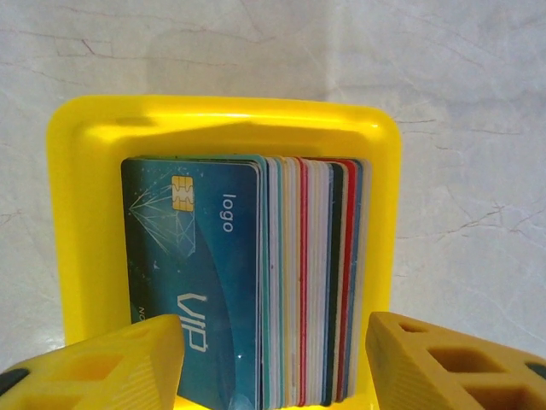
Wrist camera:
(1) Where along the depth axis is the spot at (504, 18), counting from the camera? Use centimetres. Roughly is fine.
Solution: 14 cm.
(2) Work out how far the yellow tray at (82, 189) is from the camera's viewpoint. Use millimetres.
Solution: 106 mm.
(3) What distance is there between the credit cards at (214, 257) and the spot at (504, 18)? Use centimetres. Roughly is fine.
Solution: 15 cm.
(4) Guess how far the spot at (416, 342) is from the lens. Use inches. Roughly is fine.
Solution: 3 in.
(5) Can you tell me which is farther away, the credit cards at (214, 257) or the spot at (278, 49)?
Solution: The spot at (278, 49).
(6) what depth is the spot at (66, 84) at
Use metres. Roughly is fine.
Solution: 0.11 m.
